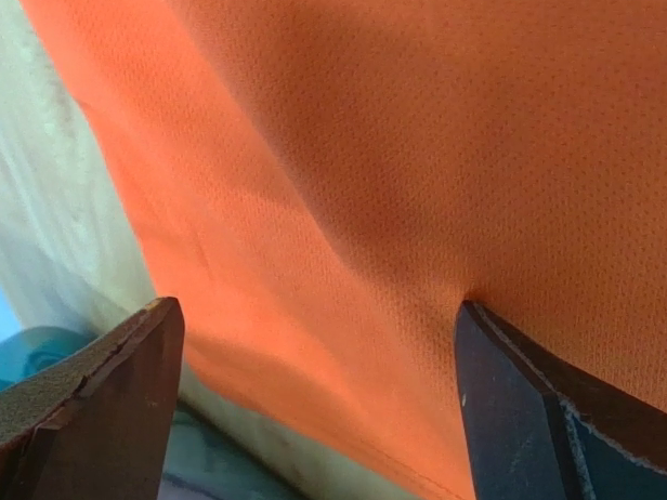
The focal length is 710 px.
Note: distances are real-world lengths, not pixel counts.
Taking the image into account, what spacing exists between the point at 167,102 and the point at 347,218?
0.057m

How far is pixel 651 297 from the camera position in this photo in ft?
0.382

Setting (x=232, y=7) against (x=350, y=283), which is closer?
(x=232, y=7)

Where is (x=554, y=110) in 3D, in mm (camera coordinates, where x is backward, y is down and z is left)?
(-107, -21, -34)

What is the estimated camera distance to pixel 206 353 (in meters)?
0.262

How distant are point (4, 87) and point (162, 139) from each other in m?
0.102

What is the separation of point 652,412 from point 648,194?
0.109ft

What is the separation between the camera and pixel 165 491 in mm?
288

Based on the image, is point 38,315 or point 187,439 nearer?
point 187,439

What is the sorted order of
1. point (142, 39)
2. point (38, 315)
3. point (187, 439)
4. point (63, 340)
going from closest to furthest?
1. point (142, 39)
2. point (187, 439)
3. point (63, 340)
4. point (38, 315)

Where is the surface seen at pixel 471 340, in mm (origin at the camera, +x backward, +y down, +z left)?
(-135, 17, -26)

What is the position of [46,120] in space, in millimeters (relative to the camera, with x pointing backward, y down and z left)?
(-241, -45, 100)

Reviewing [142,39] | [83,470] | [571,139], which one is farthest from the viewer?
[142,39]

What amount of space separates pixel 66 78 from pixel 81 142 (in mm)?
36

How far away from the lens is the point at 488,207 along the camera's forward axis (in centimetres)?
12.8

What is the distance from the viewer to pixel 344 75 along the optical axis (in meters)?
0.130

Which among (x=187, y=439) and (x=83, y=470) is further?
(x=187, y=439)

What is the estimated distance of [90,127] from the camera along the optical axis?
22.0 cm

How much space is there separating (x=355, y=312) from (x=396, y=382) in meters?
0.024

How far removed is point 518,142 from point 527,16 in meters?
0.022

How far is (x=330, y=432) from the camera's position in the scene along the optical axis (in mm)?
233

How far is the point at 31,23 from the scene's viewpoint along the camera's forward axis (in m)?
0.193

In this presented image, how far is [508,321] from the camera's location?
5.15 inches
